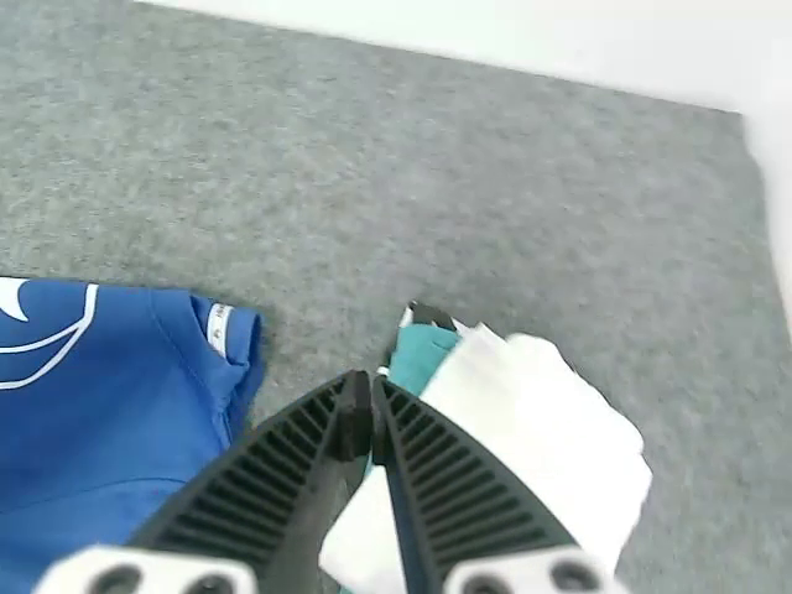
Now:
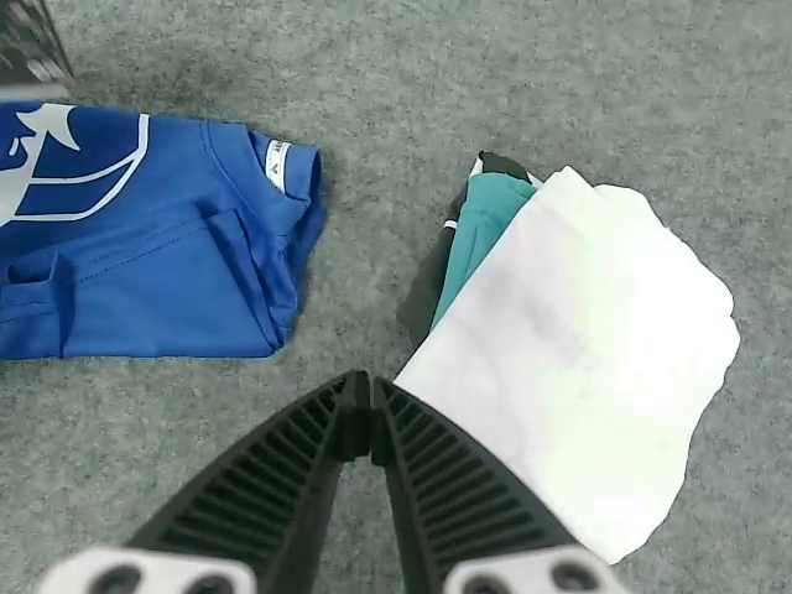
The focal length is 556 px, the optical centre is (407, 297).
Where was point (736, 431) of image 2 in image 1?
[666, 553]
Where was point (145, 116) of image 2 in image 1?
[93, 286]
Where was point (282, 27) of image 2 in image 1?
[228, 196]
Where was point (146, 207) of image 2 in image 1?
[90, 371]
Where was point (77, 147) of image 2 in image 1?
[24, 318]
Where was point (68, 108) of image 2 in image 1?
[20, 281]
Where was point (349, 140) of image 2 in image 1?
[288, 295]
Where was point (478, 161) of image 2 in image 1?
[408, 311]
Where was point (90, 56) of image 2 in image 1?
[46, 228]
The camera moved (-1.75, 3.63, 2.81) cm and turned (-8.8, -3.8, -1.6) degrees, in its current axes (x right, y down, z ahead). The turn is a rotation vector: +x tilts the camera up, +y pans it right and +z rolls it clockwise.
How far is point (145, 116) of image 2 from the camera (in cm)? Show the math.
In image 1: (93, 286)
Lens distortion: small
With the camera's turn undone = (93, 286) rotated by (8.8, 3.8, 1.6) degrees = (137, 193)
Disparity in y = 193 − 116 = 77 px
Pixels from centre = 193 − 297 = -104 px
Depth = (focal length × move down − pixels from centre × move ahead) / disparity = (556 × 3.63 − (-104) × 2.81) / 77 = (2018.28 − (-292.24)) / 77 = 2310.52 / 77 = 30.0 cm
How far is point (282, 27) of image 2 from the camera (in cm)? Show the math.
In image 1: (228, 196)
Lens distortion: small
With the camera's turn undone = (228, 196) rotated by (8.8, 3.8, 1.6) degrees = (266, 103)
Disparity in y = 103 − 27 = 76 px
Pixels from centre = 103 − 297 = -194 px
Depth = (focal length × move down − pixels from centre × move ahead) / disparity = (556 × 3.63 − (-194) × 2.81) / 76 = (2018.28 − (-545.14)) / 76 = 2563.42 / 76 = 33.7 cm
